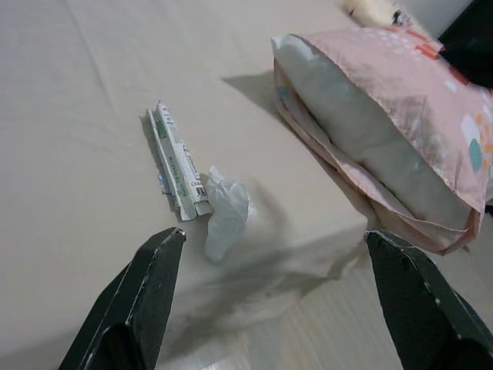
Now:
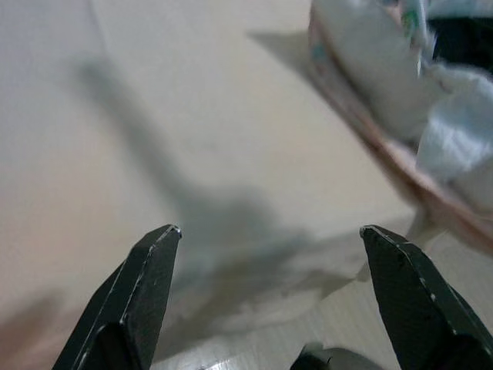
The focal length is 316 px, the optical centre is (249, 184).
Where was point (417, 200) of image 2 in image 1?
[369, 209]
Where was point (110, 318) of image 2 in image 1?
on the gripper
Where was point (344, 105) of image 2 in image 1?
[307, 134]
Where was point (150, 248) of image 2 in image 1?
on the gripper
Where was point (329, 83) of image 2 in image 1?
[294, 116]
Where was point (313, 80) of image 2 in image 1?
[280, 115]
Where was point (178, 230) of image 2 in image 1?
on the gripper
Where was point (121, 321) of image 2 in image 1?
on the gripper
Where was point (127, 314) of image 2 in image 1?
on the gripper
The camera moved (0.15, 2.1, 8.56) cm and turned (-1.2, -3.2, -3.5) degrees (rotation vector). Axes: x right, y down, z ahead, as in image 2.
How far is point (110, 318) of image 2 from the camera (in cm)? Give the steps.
In image 1: it moves with the camera, so can't triangulate
Estimated depth ≈ 6.7 cm
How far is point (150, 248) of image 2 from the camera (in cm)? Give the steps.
In image 1: it moves with the camera, so can't triangulate
Estimated depth ≈ 8.7 cm
